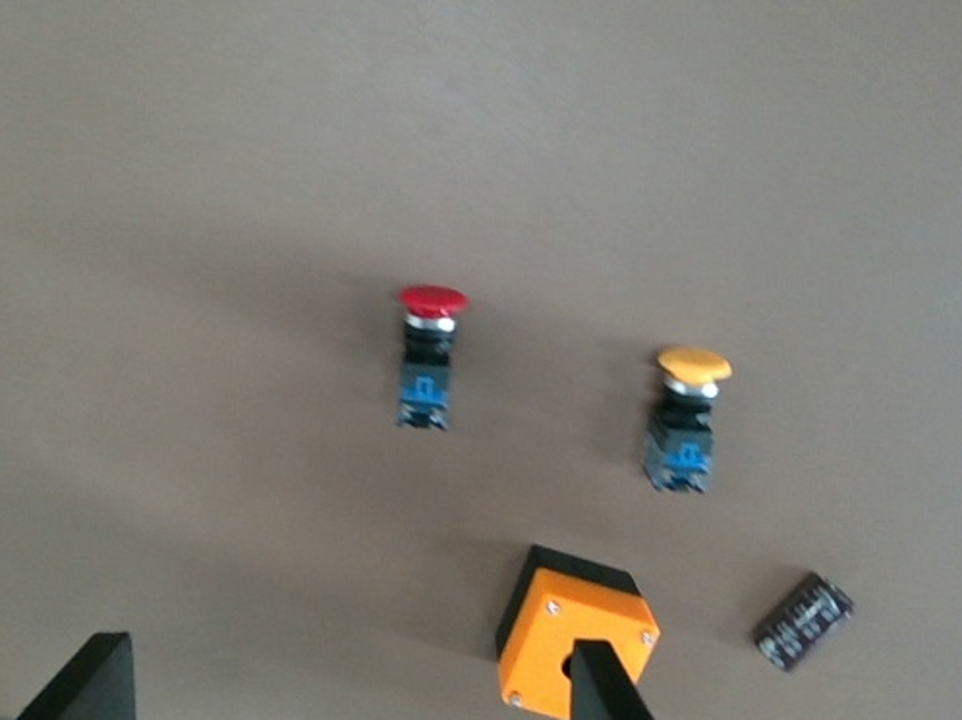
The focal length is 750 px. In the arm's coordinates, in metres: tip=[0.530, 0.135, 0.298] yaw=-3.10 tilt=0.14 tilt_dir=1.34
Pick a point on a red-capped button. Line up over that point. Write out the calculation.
Red-capped button: at (424, 300)
Spot straight below the gripper: (401, 374)
Gap right in the image ~ 0.013 m
Gap up in the image ~ 0.042 m
Image right, in the arm's axes = (cos(yaw), sin(yaw)) = (cos(-3.10), sin(-3.10)) = (-0.999, -0.042)
Image up, in the arm's axes = (-sin(yaw), cos(yaw)) = (0.042, -0.999)
Move = gap right * image right + gap up * image up = 0.013 * (-0.999, -0.042) + 0.042 * (0.042, -0.999) = (-0.011, -0.043) m
Target = tip + move = (0.530, 0.135) + (-0.011, -0.043) = (0.519, 0.092) m
Length of the move = sqrt((-0.011)**2 + (-0.043)**2) = 0.044 m
Lined up to begin with (within 0.02 m)? 0.044 >= 0.02, so no
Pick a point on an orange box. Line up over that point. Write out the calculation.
Orange box: at (568, 599)
Spot straight below the gripper: (401, 374)
Gap right in the image ~ 0.097 m
Gap up in the image ~ -0.131 m
Image right, in the arm's axes = (cos(yaw), sin(yaw)) = (cos(-3.10), sin(-3.10)) = (-0.999, -0.042)
Image up, in the arm's axes = (-sin(yaw), cos(yaw)) = (0.042, -0.999)
Move = gap right * image right + gap up * image up = 0.097 * (-0.999, -0.042) + (-0.131) * (0.042, -0.999) = (-0.102, 0.127) m
Target = tip + move = (0.530, 0.135) + (-0.102, 0.127) = (0.428, 0.262) m
Length of the move = sqrt((-0.102)**2 + 0.127**2) = 0.163 m
Lined up to begin with (within 0.02 m)? 0.163 >= 0.02, so no
